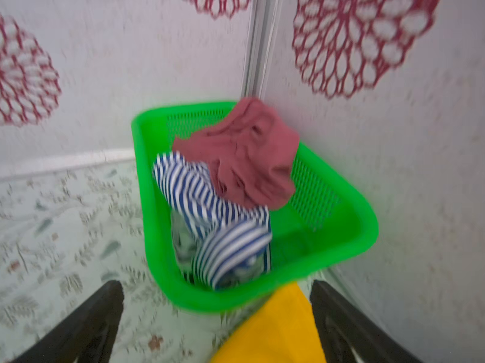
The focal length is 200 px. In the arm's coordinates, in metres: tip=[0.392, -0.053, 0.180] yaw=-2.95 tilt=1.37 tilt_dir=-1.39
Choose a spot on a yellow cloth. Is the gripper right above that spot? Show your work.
Yellow cloth: at (275, 330)
Where the gripper would land: below the picture
Offset right in the picture ~ 0.068 m
Offset up in the picture ~ 0.036 m
Picture right, in the arm's axes = (cos(yaw), sin(yaw)) = (cos(-2.95), sin(-2.95)) = (-0.982, -0.190)
Picture up, in the arm's axes = (-sin(yaw), cos(yaw)) = (0.190, -0.982)
Move = offset right * picture right + offset up * picture up = 0.068 * (-0.982, -0.190) + 0.036 * (0.190, -0.982) = (-0.060, -0.048) m
New position = tip + move = (0.392, -0.053) + (-0.060, -0.048) = (0.332, -0.101) m
Length of the move = sqrt((-0.060)**2 + (-0.048)**2) = 0.077 m
Lined up (within 0.02 m)? 0.077 >= 0.02, so no
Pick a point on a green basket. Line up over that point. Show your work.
Green basket: at (145, 188)
Where the gripper would land: below the picture
Offset right in the picture ~ -0.086 m
Offset up in the picture ~ 0.143 m
Picture right, in the arm's axes = (cos(yaw), sin(yaw)) = (cos(-2.95), sin(-2.95)) = (-0.982, -0.190)
Picture up, in the arm's axes = (-sin(yaw), cos(yaw)) = (0.190, -0.982)
Move = offset right * picture right + offset up * picture up = -0.086 * (-0.982, -0.190) + 0.143 * (0.190, -0.982) = (0.112, -0.124) m
New position = tip + move = (0.392, -0.053) + (0.112, -0.124) = (0.504, -0.177) m
Length of the move = sqrt(0.112**2 + (-0.124)**2) = 0.167 m
Lined up before moving (within 0.02 m)? 0.167 >= 0.02, so no
